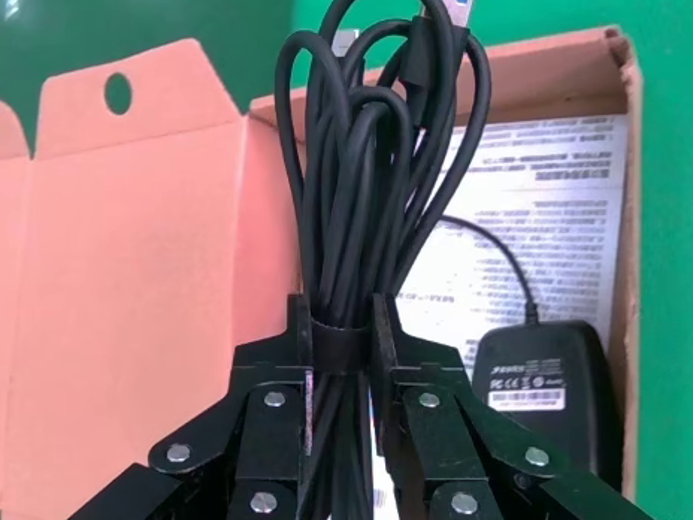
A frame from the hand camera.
Input: I'd like the distance from the camera to the spot at (238, 414).
Output: 11.9 centimeters.
Input: If I'm looking through this camera, how far away is the spot at (524, 444)?
Output: 11.3 centimeters.
Input: Please report the distance between the lens and the spot at (284, 410).
Output: 11.9 centimeters.
Input: Need depth of the spot at (442, 45) from the camera.
Output: 15.5 centimeters.
Input: How much distance separates the camera from the spot at (423, 310)?
Output: 30.9 centimeters.
Input: Find the real distance, not the image one, between the spot at (442, 45) and the spot at (424, 425).
Output: 8.9 centimeters.
Input: Which is farther from the spot the photo was taken from, the spot at (477, 341) or the spot at (424, 425)?
Output: The spot at (477, 341).
